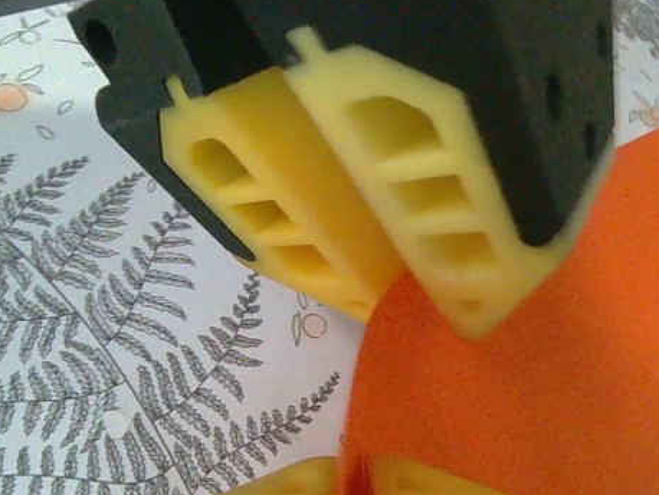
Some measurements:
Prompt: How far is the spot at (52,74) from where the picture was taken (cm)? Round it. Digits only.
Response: 20

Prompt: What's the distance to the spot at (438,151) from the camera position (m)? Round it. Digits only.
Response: 0.07

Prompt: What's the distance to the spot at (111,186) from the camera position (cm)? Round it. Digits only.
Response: 18

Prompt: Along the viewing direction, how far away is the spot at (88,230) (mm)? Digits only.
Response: 166

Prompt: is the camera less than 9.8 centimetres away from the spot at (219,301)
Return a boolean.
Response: false

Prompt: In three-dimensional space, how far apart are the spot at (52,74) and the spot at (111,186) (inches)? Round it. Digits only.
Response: 2

